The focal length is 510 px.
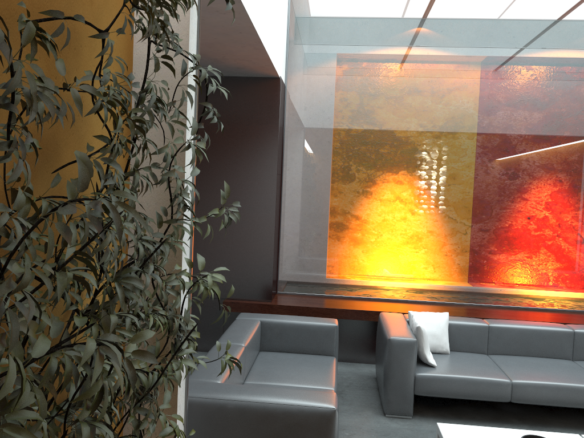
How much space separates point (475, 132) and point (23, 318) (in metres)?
5.51

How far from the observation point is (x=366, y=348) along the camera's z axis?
5.40 metres

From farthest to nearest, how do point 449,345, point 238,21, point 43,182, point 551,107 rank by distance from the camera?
point 551,107 → point 449,345 → point 238,21 → point 43,182

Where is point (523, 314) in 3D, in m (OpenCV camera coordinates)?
(2.47, 1.02, 5.41)

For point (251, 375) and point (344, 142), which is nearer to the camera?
point (251, 375)

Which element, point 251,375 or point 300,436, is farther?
point 251,375

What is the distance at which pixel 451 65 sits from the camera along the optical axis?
18.5ft

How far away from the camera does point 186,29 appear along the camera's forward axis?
2.19 metres

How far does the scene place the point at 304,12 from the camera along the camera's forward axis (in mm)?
5755

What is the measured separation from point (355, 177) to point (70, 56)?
4.34 meters

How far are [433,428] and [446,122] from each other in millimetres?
3274

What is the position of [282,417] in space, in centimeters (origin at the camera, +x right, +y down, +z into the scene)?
(-5, 106, 270)

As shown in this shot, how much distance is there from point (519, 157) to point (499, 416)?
2.83 m

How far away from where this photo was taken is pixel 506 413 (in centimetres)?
430

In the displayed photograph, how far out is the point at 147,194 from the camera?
7.36 ft

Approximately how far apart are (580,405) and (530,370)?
43 centimetres

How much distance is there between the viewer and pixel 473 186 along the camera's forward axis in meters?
5.68

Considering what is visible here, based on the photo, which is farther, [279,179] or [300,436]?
[279,179]

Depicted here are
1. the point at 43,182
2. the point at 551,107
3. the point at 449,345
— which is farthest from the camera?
the point at 551,107

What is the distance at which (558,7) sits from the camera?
550 centimetres

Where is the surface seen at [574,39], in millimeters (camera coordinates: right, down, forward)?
(3069, -1952, 5505)

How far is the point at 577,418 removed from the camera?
4.25 metres

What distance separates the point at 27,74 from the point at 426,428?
12.7 feet
